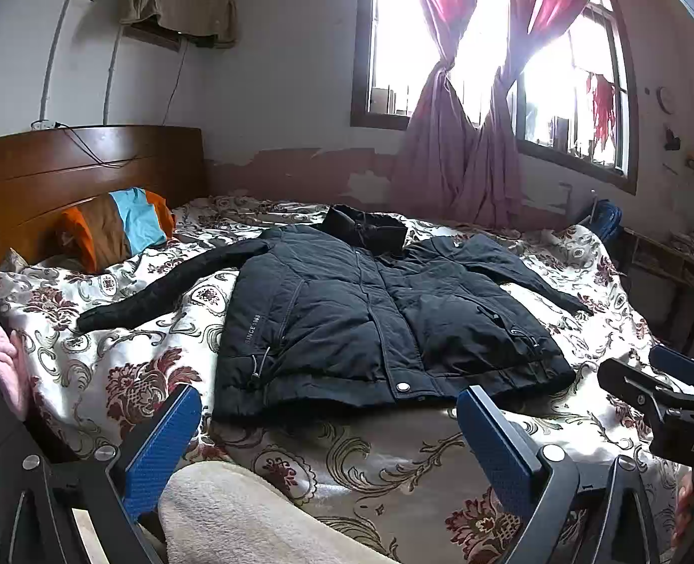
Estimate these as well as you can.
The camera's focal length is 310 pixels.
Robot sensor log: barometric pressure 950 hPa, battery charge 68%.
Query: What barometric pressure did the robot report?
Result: 950 hPa
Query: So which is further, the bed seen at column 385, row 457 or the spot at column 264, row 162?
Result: The spot at column 264, row 162
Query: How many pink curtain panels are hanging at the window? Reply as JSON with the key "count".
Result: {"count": 2}
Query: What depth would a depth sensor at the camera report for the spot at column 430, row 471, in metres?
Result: 0.253 m
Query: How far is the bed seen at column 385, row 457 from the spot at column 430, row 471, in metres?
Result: 0.049 m
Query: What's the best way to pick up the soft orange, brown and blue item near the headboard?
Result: Pinch one edge gently and lift.
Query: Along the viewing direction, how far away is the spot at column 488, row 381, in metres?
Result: 0.325 m
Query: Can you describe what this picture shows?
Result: A dark puffy jacket is spread out on a bed with a floral cover, in a bright room with a window, with gripper jaws showing at the edges.
